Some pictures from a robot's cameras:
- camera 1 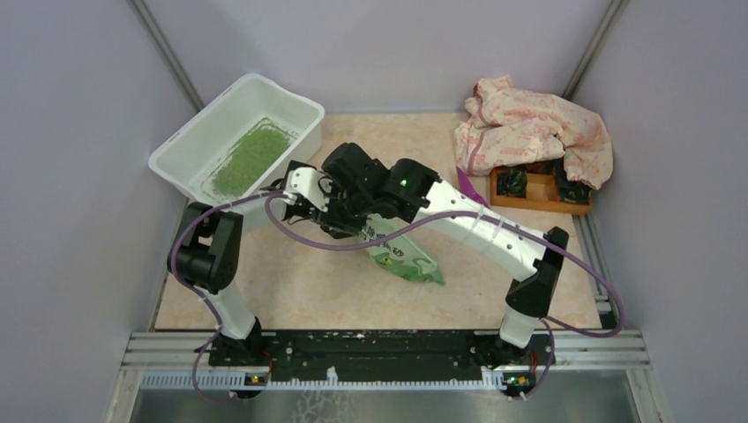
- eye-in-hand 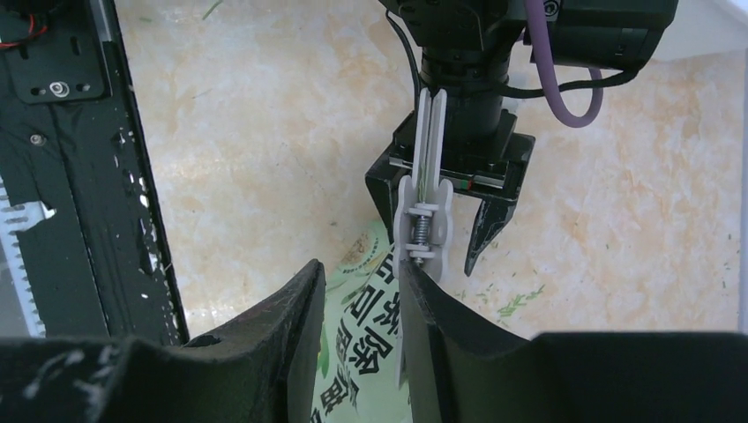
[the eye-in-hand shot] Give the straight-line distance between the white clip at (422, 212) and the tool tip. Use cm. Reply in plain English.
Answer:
That's about 5.2 cm.
